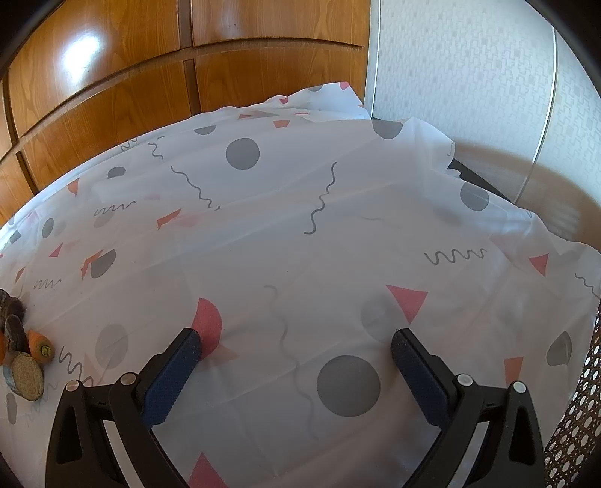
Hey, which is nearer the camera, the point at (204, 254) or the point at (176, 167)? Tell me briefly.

The point at (204, 254), I think.

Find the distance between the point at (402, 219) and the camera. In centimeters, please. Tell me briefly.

The point at (402, 219) sits about 17.1 centimeters away.

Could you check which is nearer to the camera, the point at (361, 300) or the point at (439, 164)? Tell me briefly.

The point at (361, 300).

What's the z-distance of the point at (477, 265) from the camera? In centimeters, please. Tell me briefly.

That's 13.9 centimeters.

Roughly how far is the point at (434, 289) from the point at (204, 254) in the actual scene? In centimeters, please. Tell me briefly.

approx 15.3 centimeters

